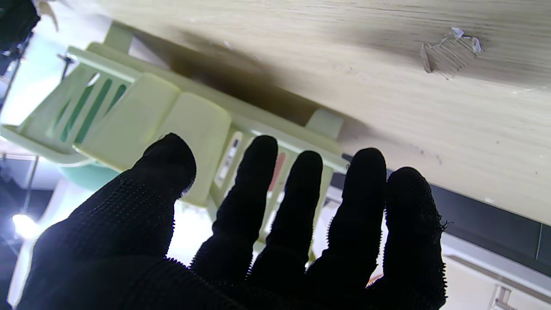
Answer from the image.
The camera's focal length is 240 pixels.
What distance is the point at (x=521, y=52) from the camera at, in mm?
102
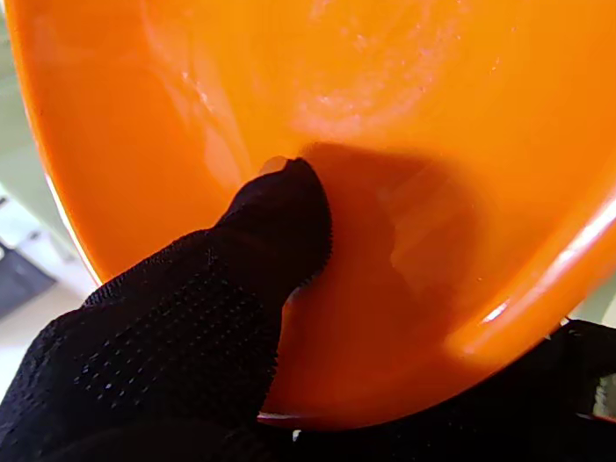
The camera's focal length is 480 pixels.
What distance is the point at (x=146, y=115) from the camera at, in mm?
167
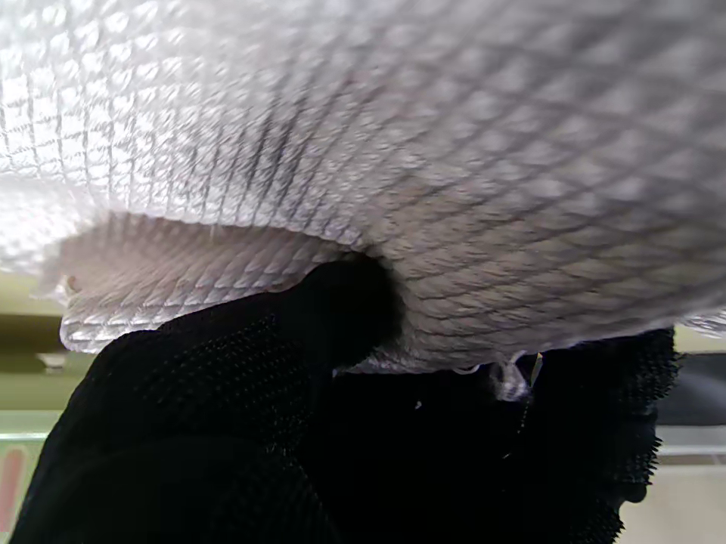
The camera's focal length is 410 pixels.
What distance is the point at (x=695, y=511) from the camera at, in mm?
551
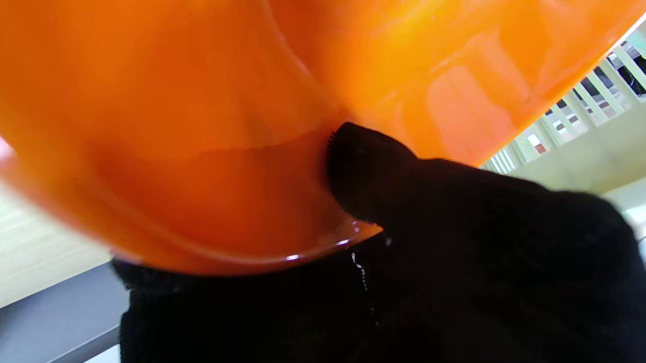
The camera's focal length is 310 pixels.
What distance is the point at (x=11, y=228) from the camera at, in mm?
268
